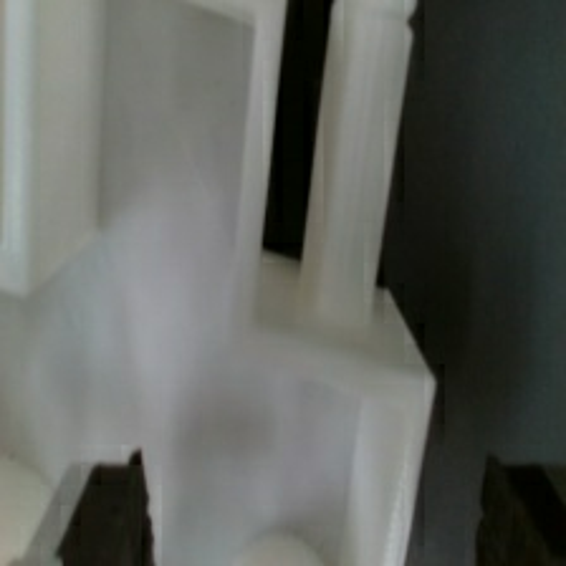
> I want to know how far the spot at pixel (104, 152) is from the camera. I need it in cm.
about 8.6 cm
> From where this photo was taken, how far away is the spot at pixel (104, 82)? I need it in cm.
about 8.4 cm
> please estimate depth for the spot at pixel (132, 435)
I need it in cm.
about 9.7 cm
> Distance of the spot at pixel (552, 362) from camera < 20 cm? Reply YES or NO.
YES
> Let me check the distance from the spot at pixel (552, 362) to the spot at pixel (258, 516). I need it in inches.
about 3.0 in
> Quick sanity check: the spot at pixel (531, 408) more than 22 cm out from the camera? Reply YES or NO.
NO
